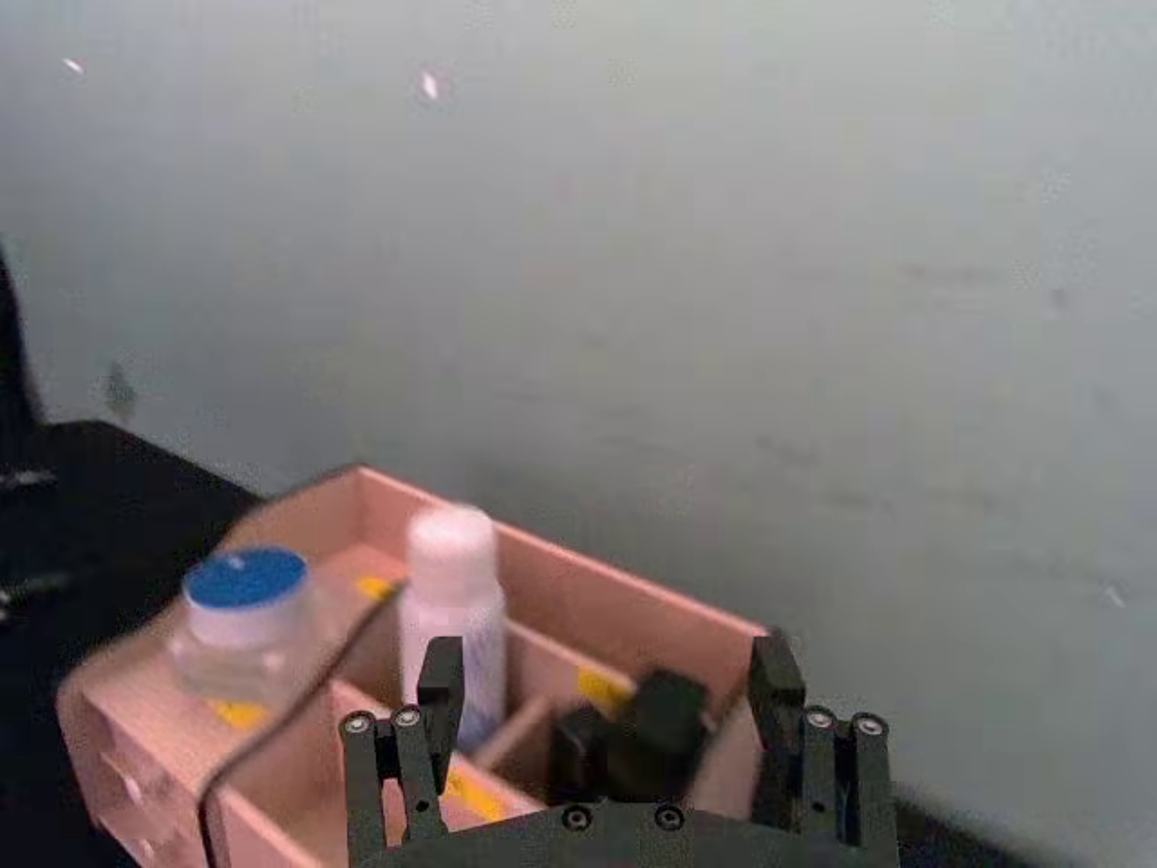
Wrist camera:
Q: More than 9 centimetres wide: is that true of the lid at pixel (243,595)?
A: no
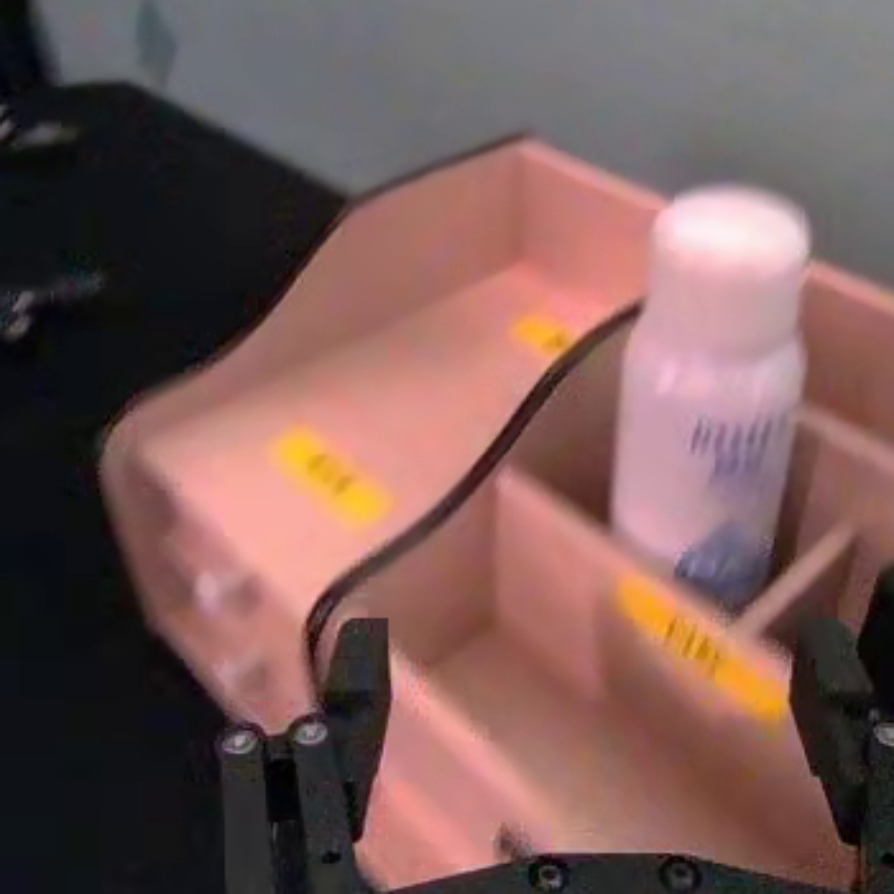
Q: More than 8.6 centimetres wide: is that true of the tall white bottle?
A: no
